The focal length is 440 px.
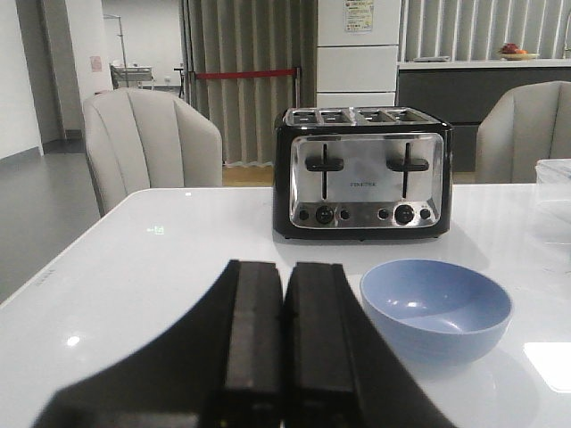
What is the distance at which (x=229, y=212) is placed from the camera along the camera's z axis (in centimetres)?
78.6

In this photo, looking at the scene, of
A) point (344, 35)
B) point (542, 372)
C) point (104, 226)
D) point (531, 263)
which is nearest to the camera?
point (542, 372)

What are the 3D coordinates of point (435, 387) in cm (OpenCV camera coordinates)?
(12.5, 16.2, 36.9)

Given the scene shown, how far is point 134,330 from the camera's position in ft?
1.489

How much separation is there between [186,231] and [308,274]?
24.60 inches

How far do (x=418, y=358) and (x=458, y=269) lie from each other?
0.121m

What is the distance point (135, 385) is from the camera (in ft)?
0.211

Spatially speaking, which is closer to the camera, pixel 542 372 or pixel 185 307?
pixel 542 372

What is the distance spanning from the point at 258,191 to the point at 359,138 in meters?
0.345

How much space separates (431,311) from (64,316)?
0.394 metres

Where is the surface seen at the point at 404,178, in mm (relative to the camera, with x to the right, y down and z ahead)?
(167, -22, 620)

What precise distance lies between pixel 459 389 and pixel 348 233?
11.62 inches

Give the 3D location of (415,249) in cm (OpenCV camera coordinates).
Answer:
(18.4, 7.9, 62.7)

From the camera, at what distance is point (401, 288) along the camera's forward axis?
468 mm

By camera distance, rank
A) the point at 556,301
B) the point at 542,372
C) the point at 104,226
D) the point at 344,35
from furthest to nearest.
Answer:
the point at 344,35 > the point at 104,226 > the point at 556,301 > the point at 542,372

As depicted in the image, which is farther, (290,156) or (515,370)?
(290,156)

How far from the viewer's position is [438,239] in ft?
2.163

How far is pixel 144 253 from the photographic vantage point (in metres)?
0.630

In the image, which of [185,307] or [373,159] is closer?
[185,307]

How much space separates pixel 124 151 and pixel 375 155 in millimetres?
1130

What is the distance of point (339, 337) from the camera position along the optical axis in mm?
84

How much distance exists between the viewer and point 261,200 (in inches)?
33.56

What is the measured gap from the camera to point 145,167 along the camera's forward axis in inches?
63.05
